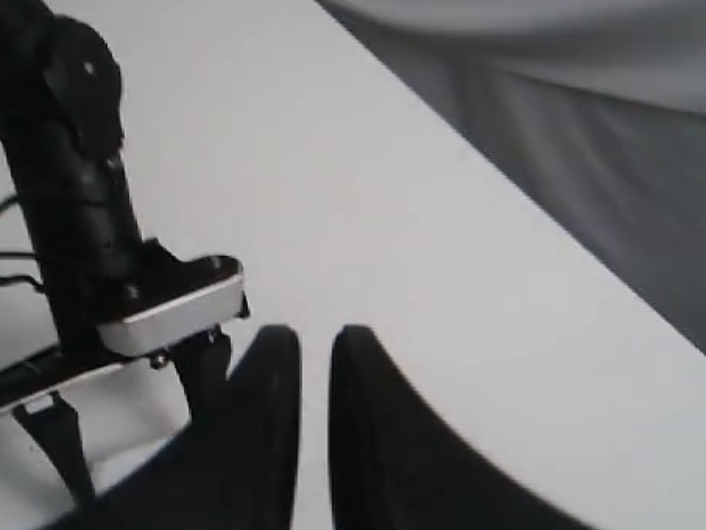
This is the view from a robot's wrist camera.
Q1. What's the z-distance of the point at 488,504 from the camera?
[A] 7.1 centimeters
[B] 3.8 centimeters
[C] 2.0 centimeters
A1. A

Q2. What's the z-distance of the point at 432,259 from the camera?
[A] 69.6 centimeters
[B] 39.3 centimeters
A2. A

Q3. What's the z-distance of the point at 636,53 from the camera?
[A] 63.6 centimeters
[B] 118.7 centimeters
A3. B

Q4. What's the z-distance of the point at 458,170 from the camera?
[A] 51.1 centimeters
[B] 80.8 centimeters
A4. B

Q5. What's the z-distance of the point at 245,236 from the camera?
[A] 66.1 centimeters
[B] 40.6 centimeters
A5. A

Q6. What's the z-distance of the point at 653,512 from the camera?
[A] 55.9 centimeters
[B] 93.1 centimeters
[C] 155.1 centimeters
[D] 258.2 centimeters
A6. A

